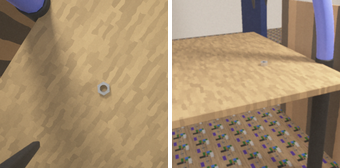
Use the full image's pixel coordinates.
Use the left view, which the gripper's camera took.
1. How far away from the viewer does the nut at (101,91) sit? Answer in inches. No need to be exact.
13 in
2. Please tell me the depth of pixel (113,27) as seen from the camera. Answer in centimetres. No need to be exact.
34 cm
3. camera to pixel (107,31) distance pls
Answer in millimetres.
340 mm
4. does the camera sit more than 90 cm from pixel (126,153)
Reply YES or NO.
NO
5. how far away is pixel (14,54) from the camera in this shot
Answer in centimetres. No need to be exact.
81 cm
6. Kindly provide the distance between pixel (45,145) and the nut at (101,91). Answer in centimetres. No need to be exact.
23 cm
